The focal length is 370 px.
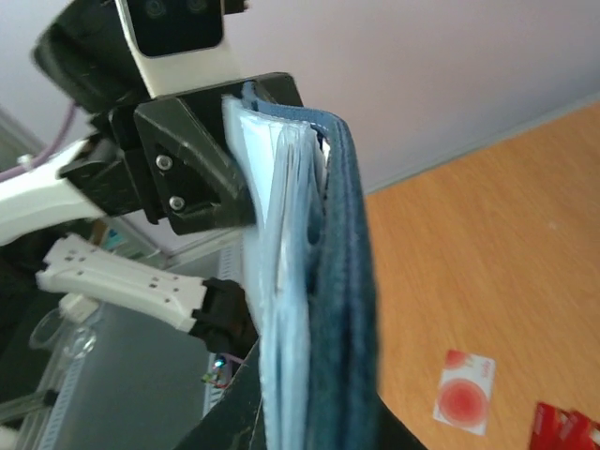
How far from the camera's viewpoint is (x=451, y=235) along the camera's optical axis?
0.565m

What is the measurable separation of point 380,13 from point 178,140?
0.524m

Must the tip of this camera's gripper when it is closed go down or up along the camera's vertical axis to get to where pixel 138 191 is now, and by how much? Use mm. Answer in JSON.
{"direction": "up", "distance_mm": 50}

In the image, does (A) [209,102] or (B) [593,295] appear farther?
(B) [593,295]

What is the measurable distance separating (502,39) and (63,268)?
2.373 ft

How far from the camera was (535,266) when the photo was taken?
1.564ft

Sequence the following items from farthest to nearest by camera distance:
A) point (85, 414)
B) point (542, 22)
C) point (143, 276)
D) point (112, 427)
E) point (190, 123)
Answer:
1. point (85, 414)
2. point (112, 427)
3. point (542, 22)
4. point (143, 276)
5. point (190, 123)

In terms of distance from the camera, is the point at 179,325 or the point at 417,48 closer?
the point at 179,325

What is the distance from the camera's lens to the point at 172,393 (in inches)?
24.24

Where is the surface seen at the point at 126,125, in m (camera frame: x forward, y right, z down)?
(0.182, -0.085, -0.048)

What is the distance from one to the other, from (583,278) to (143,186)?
502 mm

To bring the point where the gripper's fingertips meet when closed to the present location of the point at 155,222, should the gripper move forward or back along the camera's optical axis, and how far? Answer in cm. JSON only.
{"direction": "forward", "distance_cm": 10.6}

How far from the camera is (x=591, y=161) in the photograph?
0.535m

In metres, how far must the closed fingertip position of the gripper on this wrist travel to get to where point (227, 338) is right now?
0.431

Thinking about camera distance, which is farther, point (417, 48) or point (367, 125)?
point (367, 125)

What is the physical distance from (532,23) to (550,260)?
1.255ft

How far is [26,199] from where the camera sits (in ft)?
1.091

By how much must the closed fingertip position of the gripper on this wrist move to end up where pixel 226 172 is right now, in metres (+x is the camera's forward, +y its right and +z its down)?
(0.041, -0.027, -0.052)

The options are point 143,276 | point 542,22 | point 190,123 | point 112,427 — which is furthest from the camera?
point 112,427

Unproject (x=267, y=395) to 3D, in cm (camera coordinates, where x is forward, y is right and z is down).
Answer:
(6.3, -0.5, 3.0)

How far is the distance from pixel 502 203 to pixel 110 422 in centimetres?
74.6

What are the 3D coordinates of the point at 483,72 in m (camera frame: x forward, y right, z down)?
(0.628, 0.320, -0.257)

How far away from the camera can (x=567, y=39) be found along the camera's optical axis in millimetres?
600

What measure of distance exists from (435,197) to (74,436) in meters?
0.765

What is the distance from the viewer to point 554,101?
2.211 ft

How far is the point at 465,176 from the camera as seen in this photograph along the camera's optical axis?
0.626 meters

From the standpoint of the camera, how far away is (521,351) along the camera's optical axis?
42.4cm
